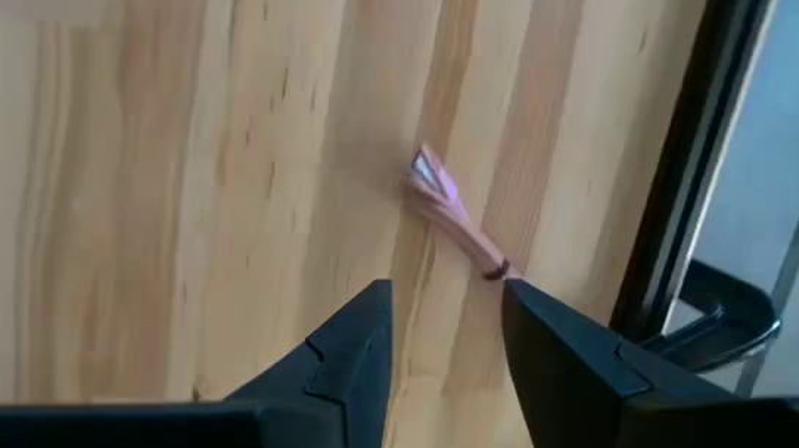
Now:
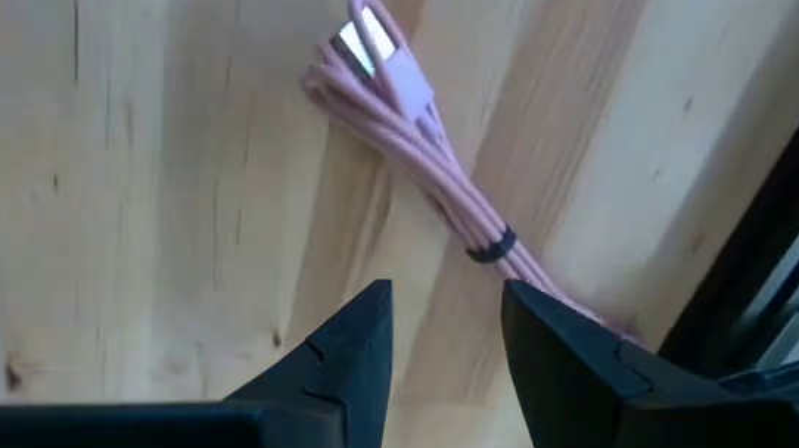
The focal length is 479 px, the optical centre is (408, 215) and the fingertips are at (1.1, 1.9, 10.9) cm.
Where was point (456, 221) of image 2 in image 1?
[474, 255]
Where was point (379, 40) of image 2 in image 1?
[433, 165]
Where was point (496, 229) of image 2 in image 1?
[498, 258]
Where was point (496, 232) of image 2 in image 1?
[498, 260]
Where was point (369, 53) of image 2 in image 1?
[431, 171]
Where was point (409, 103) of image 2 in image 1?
[451, 193]
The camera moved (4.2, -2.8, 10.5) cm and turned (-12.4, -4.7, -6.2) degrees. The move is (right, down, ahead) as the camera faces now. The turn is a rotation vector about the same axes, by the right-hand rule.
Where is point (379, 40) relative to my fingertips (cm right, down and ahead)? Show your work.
Match in image 1: (433, 165)
Lens distortion: small
Corrected for the turn = (433, 165) rotated by (12.4, 4.7, 6.2) degrees = (486, 61)
Parallax in x = 486 - 379 = 107 px
Pixels from centre = 486 - 408 = 78 px
Depth = (focal length * move right - pixels from centre * move ahead) / parallax = (479 * 4.2 - 78 * 10.5) / 107 = (2011.8 - 819) / 107 = 1192.8 / 107 = 11.1 cm
Right of the camera = (x - centre x) * depth / focal length = (379 - 408) * 11.1 / 479 = -0.7 cm
Down from the camera = (y - centre y) * depth / focal length = (40 - 215) * 11.1 / 479 = -4.1 cm
From the fingertips = (right, down, depth) - fingertips = (-0.7, -4.1, 11.1) - (1.1, 1.9, 10.9) = (-1.8, -6.0, 0.2) cm
Between the fingers? no
